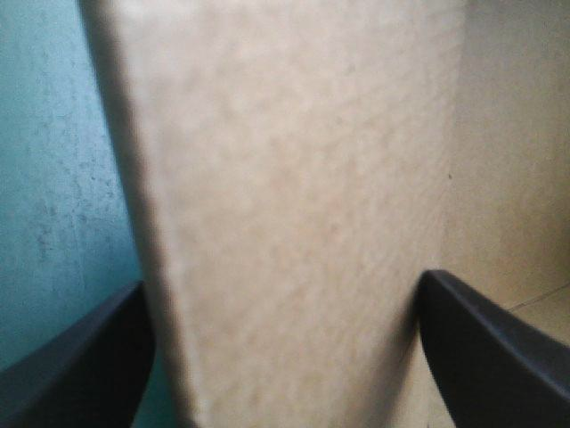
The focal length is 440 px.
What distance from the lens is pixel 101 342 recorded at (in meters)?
0.090

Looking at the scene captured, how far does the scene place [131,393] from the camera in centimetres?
10.4

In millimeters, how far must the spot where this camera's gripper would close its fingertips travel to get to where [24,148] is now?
246

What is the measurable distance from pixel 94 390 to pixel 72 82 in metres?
0.278

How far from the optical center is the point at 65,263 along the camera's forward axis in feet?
0.920

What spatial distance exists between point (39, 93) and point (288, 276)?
0.965 feet

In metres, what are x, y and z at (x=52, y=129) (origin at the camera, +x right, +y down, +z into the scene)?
(-0.154, -0.042, 0.299)

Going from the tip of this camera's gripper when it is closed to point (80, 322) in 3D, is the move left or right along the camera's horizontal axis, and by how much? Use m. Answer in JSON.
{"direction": "left", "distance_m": 0.044}

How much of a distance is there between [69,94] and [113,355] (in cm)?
26.4

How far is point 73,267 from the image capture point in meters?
0.282

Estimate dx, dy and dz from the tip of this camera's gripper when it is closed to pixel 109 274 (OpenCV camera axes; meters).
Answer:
(-0.113, 0.022, 0.169)

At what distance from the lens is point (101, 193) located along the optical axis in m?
0.301

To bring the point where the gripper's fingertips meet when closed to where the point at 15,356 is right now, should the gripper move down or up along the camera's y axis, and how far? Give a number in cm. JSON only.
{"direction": "down", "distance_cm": 6.3}

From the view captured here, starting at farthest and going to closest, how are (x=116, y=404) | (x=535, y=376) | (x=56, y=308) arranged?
(x=56, y=308) > (x=116, y=404) > (x=535, y=376)

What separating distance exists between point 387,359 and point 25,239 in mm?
247

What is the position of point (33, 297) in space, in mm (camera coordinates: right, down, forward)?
(-149, 64, 268)

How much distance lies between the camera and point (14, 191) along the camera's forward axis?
280 mm

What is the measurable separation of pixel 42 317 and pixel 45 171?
0.303 feet

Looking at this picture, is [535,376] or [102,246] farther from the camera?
[102,246]

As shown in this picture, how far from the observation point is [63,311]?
0.273 m

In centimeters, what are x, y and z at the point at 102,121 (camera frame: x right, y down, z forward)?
(-12.7, -5.0, 31.5)

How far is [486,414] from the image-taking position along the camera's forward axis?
8.7 centimetres

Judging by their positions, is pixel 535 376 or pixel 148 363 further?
pixel 148 363

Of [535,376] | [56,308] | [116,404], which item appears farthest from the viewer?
[56,308]

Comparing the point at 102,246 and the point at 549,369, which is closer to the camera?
the point at 549,369

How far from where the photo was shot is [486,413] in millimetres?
87

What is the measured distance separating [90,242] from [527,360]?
0.892 feet
